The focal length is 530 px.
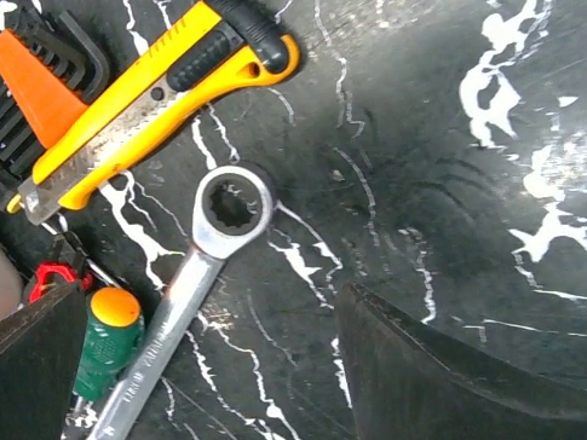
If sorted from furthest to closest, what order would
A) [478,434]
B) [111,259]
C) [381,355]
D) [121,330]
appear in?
[111,259] > [121,330] > [381,355] > [478,434]

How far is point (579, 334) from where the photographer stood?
20.5 centimetres

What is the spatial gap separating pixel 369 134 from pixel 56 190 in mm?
136

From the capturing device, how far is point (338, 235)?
8.43 inches

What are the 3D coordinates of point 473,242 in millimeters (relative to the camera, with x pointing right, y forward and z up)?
(65, 203, -8)

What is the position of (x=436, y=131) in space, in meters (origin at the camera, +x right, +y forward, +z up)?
(0.049, 0.193, 0.031)

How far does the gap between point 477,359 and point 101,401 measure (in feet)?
0.749

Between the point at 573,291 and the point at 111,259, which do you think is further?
the point at 111,259

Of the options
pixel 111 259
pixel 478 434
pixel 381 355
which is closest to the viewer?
pixel 478 434

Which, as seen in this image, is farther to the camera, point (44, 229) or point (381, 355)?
point (44, 229)

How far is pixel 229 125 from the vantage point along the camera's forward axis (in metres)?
0.210

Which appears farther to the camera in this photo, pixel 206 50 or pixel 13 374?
pixel 206 50

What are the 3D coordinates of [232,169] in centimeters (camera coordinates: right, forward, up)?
(-2.4, 20.5, 2.0)

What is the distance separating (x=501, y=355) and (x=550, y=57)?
0.110 m

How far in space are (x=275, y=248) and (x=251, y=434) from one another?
0.332 feet

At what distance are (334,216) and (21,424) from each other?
5.61 inches

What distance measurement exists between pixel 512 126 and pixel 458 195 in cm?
2.9

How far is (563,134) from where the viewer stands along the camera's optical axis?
185mm

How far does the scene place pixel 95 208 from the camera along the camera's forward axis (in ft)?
0.780

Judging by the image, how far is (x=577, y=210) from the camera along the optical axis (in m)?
0.192

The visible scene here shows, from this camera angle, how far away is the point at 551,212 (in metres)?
0.194

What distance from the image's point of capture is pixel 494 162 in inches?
7.59

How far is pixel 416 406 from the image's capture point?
94mm
